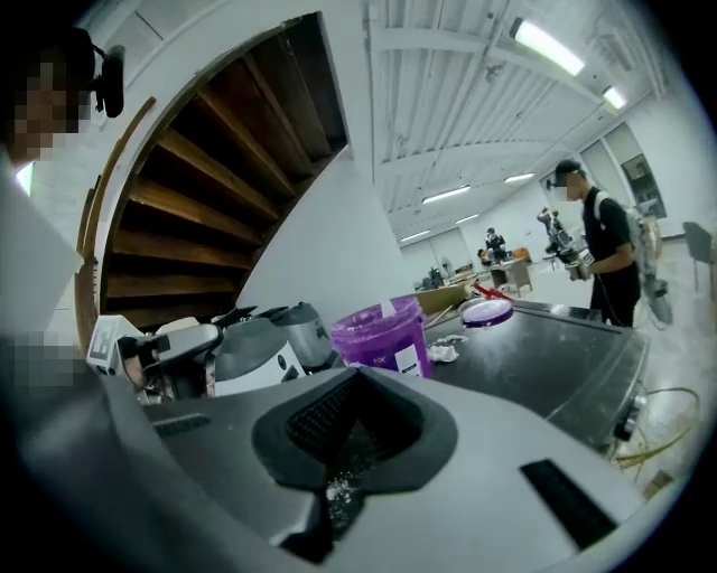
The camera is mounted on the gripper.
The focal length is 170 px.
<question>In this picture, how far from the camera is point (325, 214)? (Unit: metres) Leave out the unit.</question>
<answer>1.49</answer>
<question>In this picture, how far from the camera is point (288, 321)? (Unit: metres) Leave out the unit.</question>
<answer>0.97</answer>
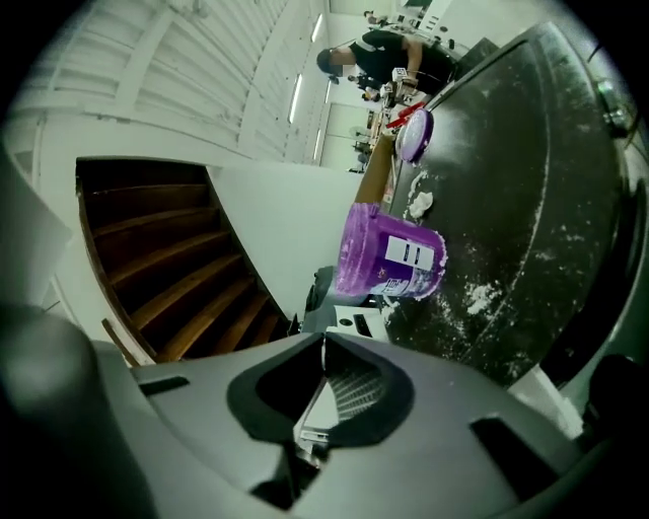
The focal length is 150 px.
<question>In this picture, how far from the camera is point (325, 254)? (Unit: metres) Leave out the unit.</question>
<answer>1.53</answer>
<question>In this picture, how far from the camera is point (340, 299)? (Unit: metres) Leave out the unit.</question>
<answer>1.03</answer>
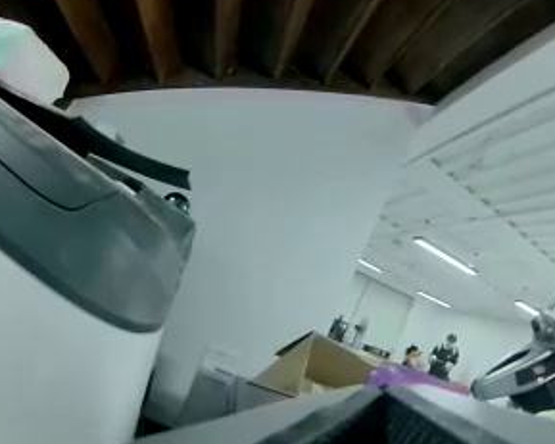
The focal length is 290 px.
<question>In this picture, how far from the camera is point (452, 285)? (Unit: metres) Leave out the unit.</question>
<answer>4.42</answer>
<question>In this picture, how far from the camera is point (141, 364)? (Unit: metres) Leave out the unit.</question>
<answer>0.27</answer>
